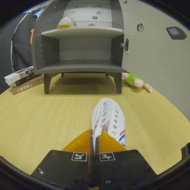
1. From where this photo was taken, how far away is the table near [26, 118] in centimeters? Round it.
21 cm
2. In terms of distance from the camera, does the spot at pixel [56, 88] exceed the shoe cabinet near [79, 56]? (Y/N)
N
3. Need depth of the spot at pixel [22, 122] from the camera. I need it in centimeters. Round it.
19 cm
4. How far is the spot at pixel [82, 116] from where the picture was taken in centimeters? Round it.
25 cm
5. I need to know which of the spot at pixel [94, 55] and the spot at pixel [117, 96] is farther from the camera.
the spot at pixel [94, 55]
